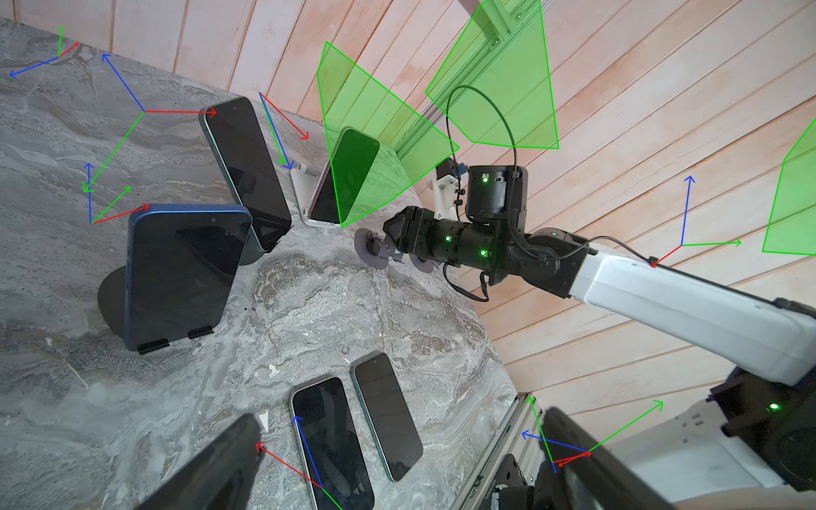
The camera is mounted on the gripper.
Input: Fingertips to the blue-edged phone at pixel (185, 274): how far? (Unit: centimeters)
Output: About 20.8 cm
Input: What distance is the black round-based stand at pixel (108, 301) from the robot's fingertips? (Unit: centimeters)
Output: About 31.7 cm
